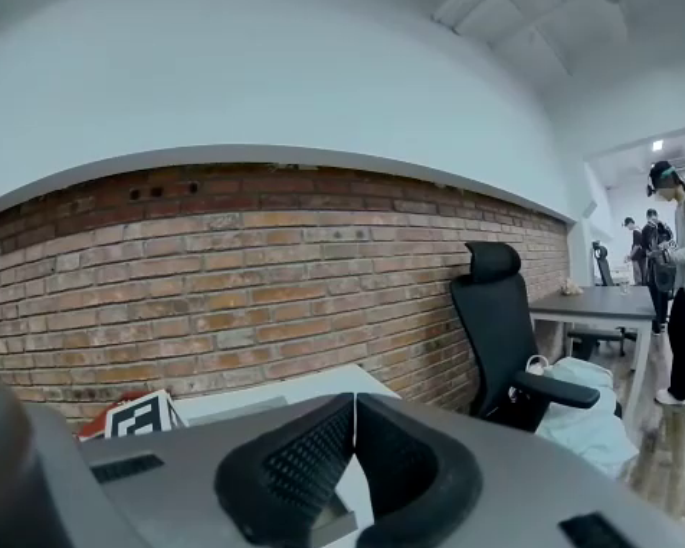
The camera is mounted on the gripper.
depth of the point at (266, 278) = 0.636 meters
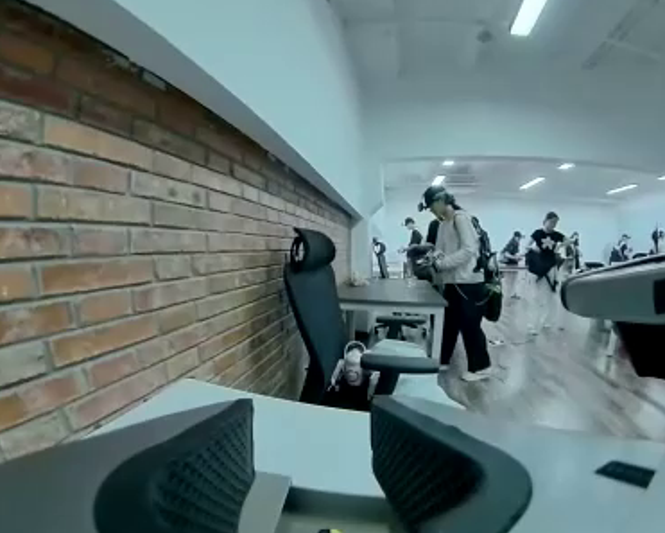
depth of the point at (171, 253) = 0.543 meters
